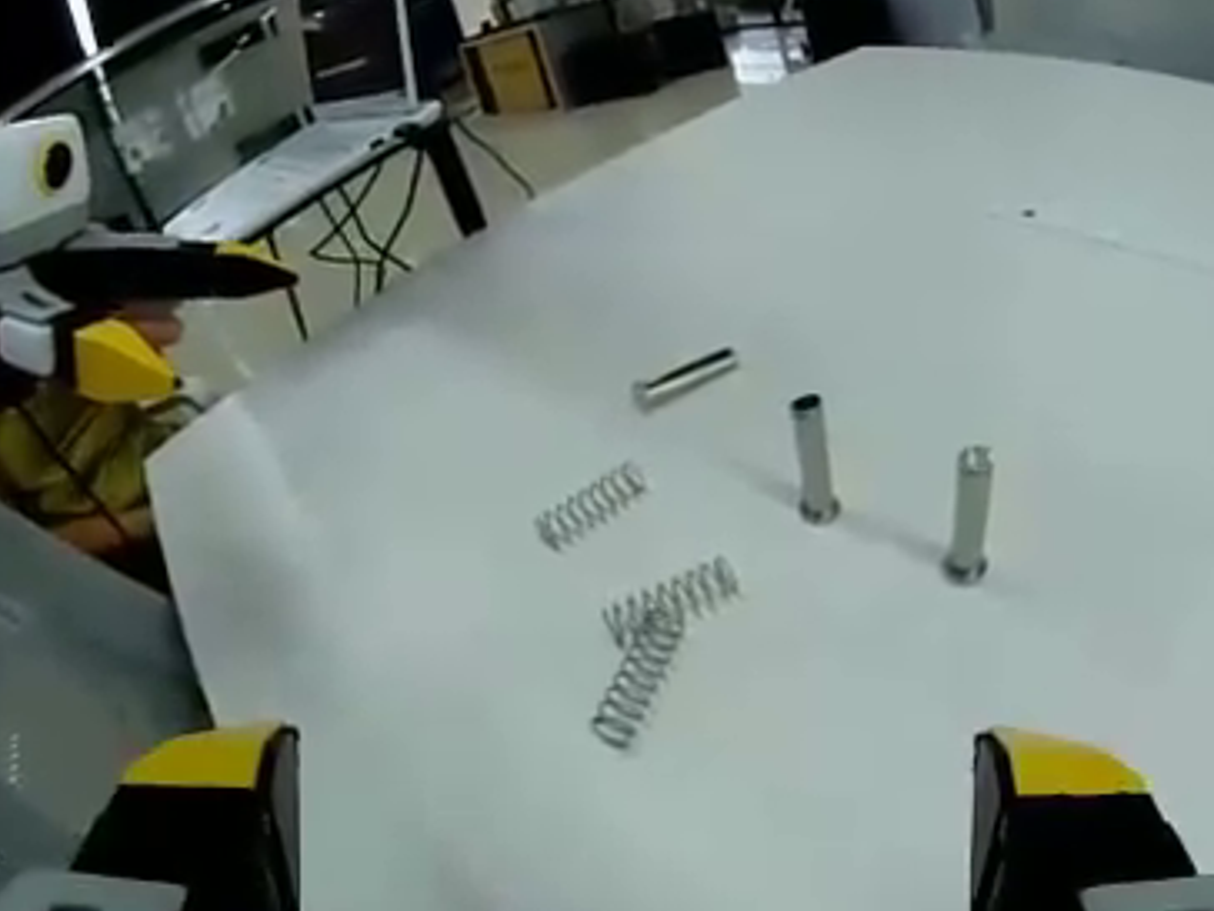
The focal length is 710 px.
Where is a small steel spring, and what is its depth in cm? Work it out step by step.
Position in the image: (612, 488)
Endpoints: (540, 538), (642, 474)
Size in the image = sqrt((642 - 540)^2 + (538 - 474)^2) = 120 px
Real size: about 5.7 cm
Depth = focal length * real size / size in the image = 710 * 5.7 / 120 = 33.7 cm
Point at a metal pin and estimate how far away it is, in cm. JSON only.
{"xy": [818, 505], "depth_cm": 28.2}
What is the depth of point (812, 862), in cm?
17.9
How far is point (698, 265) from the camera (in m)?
0.50
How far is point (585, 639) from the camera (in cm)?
27.3
